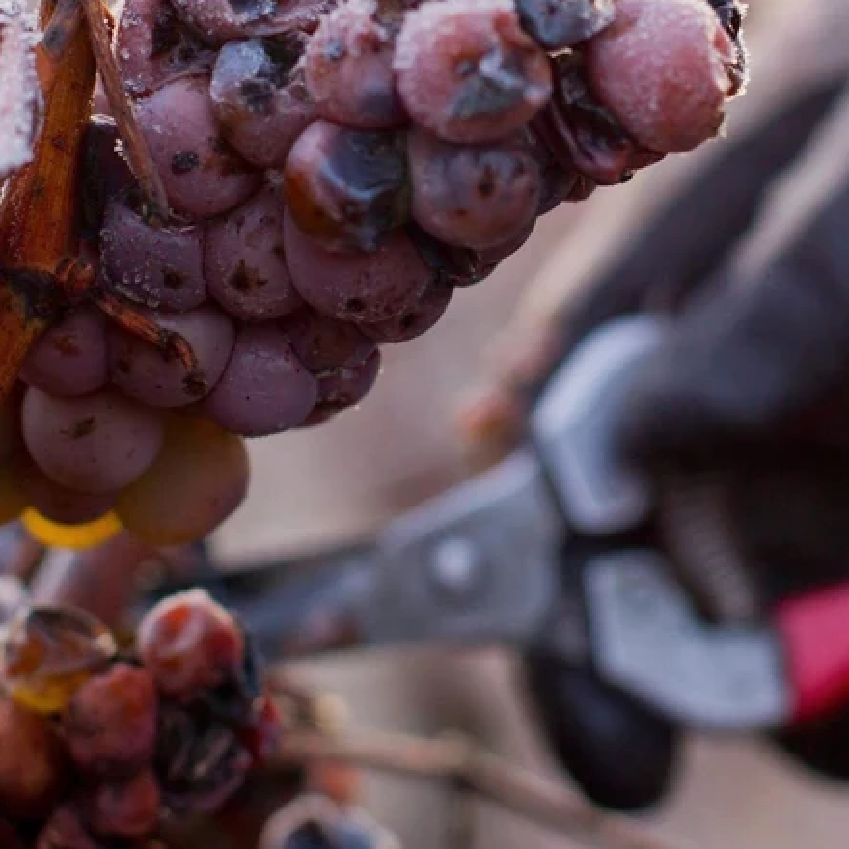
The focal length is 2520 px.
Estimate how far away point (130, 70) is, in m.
0.22
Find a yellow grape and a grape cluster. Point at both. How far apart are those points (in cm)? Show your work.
Yellow grape: pixel (188, 485), depth ≈ 24.7 cm
Grape cluster: pixel (338, 168), depth ≈ 20.8 cm
Offset across the image ≈ 3.5 cm
Depth offset = 24.7 − 20.8 = 3.9 cm
Distance = √(offset across the image² + depth offset²) = √(3.5² + 3.9²) = 5.2 cm
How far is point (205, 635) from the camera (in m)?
0.26
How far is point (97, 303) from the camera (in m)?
0.22
